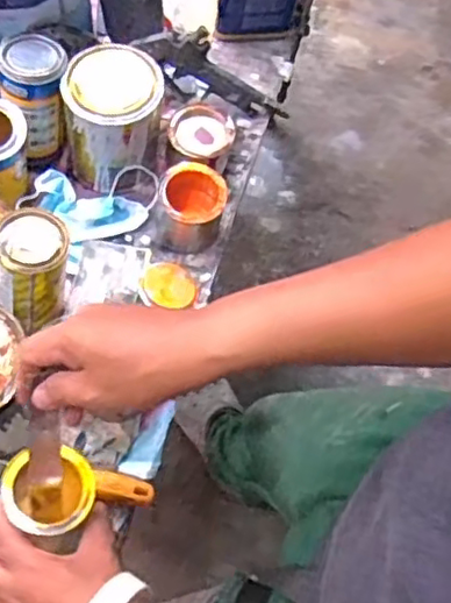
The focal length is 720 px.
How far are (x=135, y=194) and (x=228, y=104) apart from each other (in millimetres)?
169

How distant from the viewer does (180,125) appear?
801 millimetres

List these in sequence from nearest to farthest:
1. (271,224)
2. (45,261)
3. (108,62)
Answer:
1. (45,261)
2. (108,62)
3. (271,224)

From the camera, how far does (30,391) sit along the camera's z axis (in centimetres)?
49.6

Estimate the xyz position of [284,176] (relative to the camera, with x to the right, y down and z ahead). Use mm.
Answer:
(133, -301, 1728)

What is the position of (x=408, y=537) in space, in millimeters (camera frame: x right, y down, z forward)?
(83, 108, 366)

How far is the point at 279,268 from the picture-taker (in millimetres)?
1656

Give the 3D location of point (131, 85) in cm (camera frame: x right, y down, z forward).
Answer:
(-9.8, -22.6, 73.0)

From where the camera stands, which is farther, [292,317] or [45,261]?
[45,261]

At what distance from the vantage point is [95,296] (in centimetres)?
76.9

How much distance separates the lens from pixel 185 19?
0.932 meters

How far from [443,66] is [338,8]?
314mm

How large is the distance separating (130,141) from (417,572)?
52.6 centimetres

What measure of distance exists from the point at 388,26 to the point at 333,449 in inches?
61.53

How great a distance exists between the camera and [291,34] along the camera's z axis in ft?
3.141

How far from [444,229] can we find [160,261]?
0.420m

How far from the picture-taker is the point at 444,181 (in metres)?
1.766

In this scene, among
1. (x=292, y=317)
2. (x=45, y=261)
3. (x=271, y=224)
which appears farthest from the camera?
(x=271, y=224)

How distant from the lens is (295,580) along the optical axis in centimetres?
52.6

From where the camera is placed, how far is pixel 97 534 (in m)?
0.577

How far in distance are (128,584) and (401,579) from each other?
0.252 m
